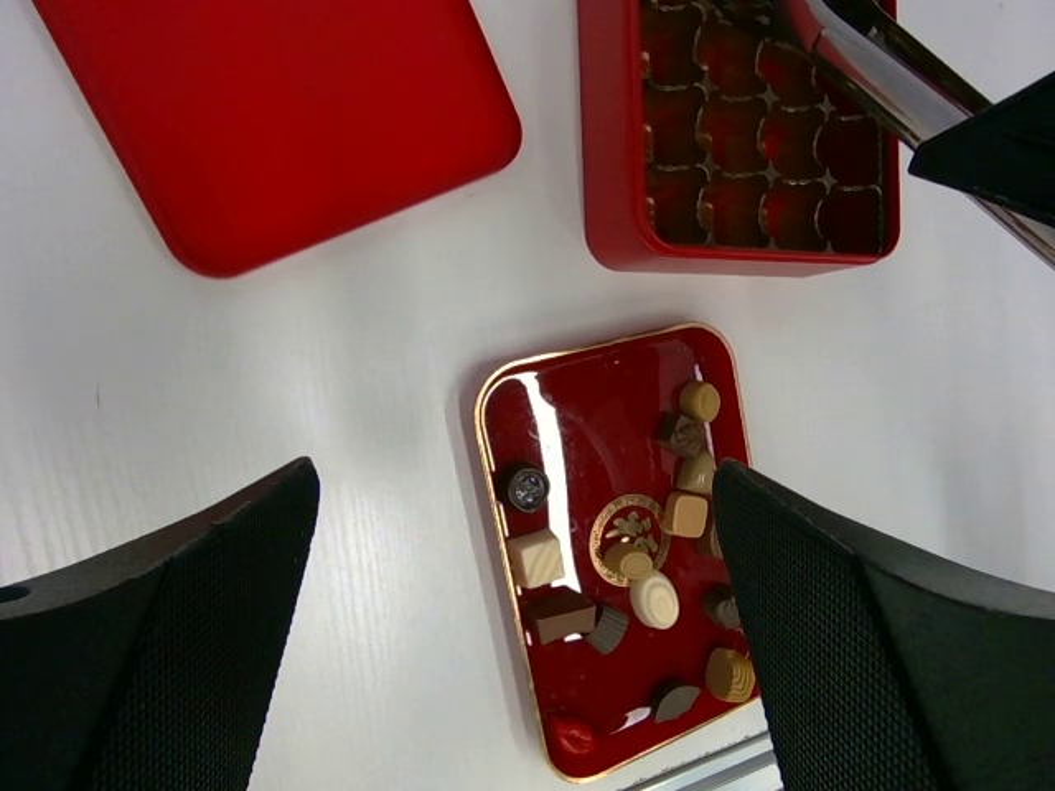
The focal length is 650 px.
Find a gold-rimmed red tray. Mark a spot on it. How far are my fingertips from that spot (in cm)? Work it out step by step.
Where the fingertips would meet: at (514, 478), depth ≈ 14.9 cm
Gold-rimmed red tray: at (610, 396), depth ≈ 37.7 cm
Ahead = object depth − fingertip depth = 37.7 − 14.9 = 22.8 cm
Right of the fingertips ≈ 5.1 cm
Down from the fingertips ≈ -2.0 cm
Straight-line distance = √(ahead² + right² + down²) = √(22.8² + 5.1² + (-2.0)²) = 23.4 cm
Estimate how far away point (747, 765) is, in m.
0.424
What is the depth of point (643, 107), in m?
0.339
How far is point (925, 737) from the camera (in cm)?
7.3
